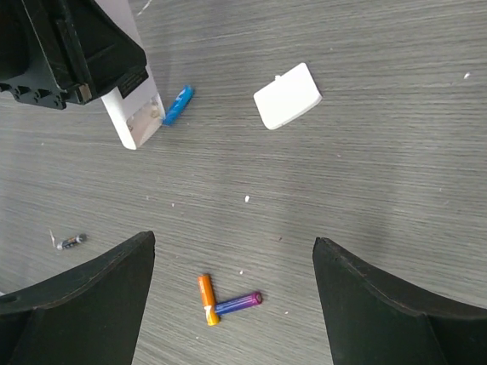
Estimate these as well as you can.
(1) Robot, is the orange cylindrical battery under 30 centimetres from your finger tips?
[1] No
[2] Yes
Solution: [2]
(2) side-to-side offset of the dark label from fingertips
[1] 8 centimetres right
[2] 8 centimetres left
Solution: [2]
(3) Determine the axial distance between the fingertips and the dark label.
[1] 32 centimetres
[2] 17 centimetres
Solution: [2]
